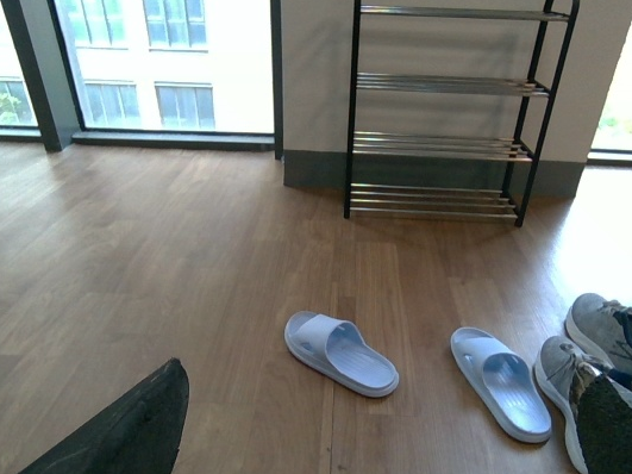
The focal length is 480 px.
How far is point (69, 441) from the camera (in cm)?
7.4
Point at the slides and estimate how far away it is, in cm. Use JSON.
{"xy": [342, 355], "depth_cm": 81.5}
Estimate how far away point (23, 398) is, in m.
0.756
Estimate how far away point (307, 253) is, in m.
1.171
